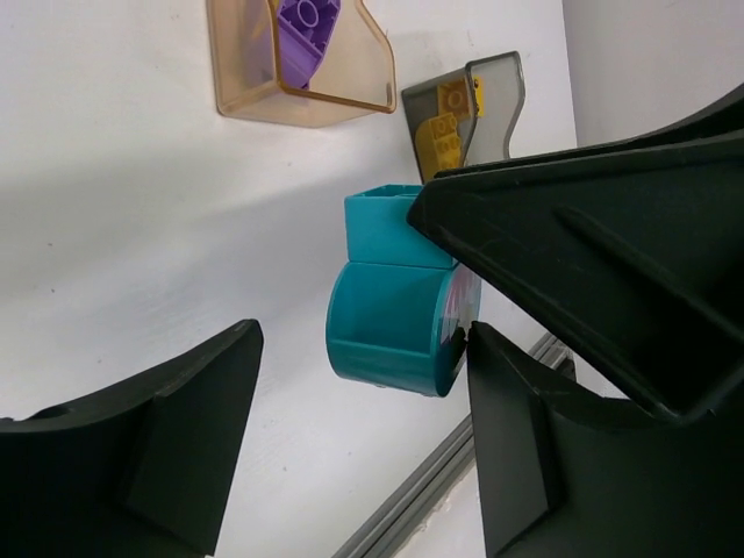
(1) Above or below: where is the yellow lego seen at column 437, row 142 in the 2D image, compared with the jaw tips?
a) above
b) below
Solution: a
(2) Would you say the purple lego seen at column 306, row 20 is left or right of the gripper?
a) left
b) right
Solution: a
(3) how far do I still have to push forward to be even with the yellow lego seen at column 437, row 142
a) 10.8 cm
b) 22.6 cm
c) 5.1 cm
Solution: b
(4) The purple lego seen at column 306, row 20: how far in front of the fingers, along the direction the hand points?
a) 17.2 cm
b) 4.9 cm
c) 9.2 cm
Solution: a
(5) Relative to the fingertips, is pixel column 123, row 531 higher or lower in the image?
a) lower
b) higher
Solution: a
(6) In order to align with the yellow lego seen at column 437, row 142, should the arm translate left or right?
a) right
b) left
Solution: a
